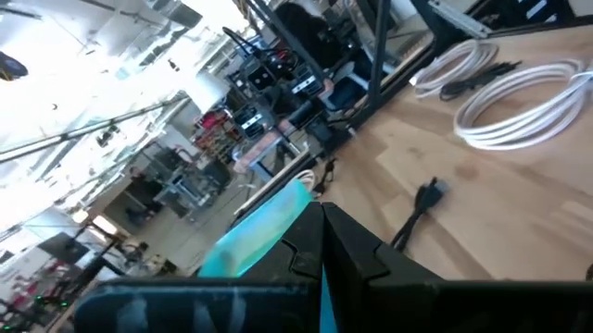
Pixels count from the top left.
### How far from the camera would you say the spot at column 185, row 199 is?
4940mm

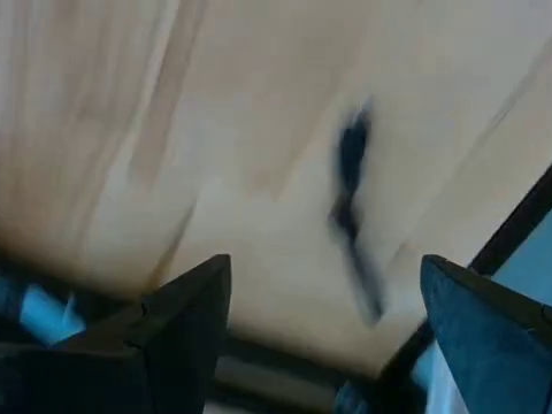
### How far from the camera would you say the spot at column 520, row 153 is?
241mm

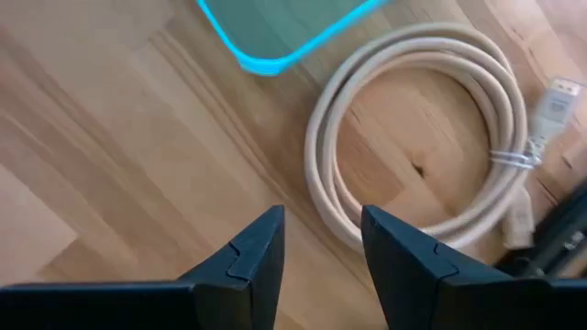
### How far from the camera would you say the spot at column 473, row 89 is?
192mm

